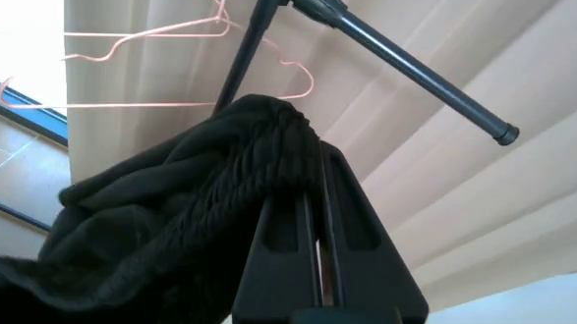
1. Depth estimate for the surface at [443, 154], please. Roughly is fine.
About 0.69m.
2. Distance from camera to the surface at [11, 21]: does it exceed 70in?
No.
